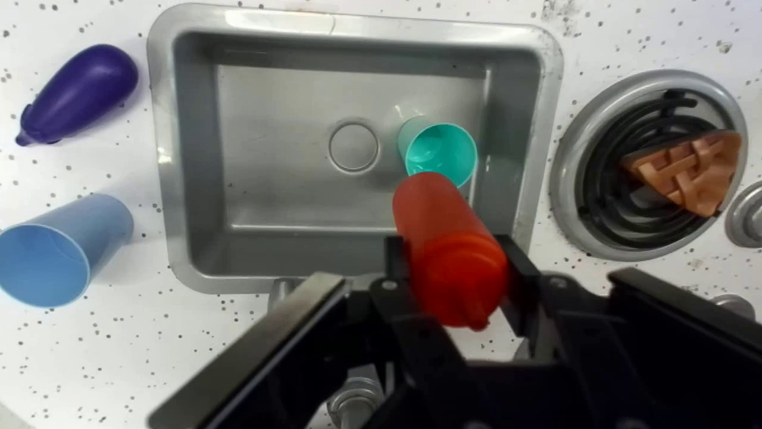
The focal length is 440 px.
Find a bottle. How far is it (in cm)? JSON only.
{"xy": [447, 242], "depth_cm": 14.2}
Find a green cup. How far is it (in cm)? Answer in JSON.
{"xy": [439, 149], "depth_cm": 30.0}
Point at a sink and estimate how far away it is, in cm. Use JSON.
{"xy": [279, 161], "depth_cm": 34.2}
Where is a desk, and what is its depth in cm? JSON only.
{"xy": [71, 357], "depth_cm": 31.5}
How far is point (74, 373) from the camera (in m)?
0.320
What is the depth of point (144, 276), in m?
0.299
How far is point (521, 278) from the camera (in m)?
0.137
